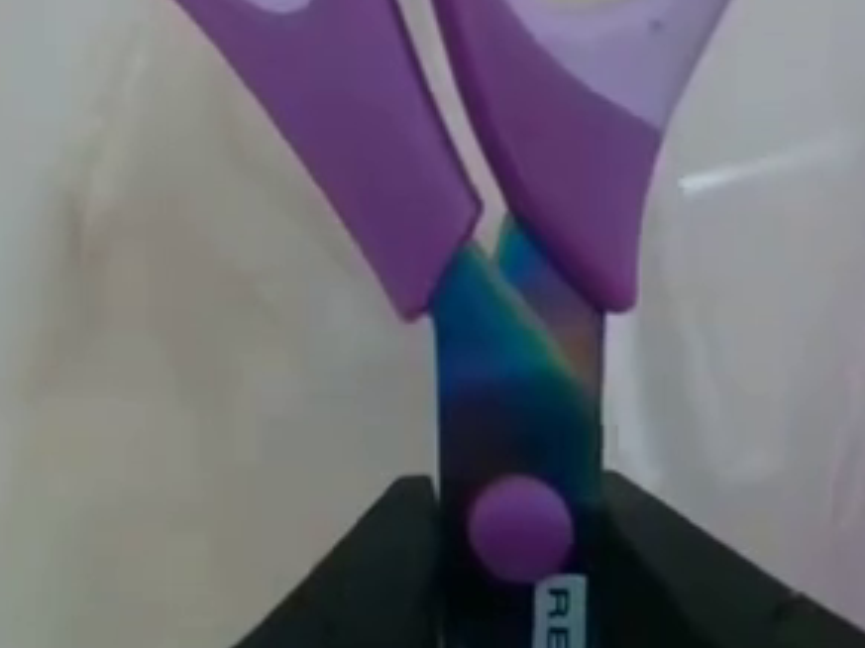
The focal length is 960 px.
A tool is carried from the handles straight over to the pivot. Does it head left or right in the picture? Return JSON.
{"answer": "right"}
If the two objects switched spots, which would shift right in the camera's view, the pivot or the handles? Return JSON.
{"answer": "the handles"}
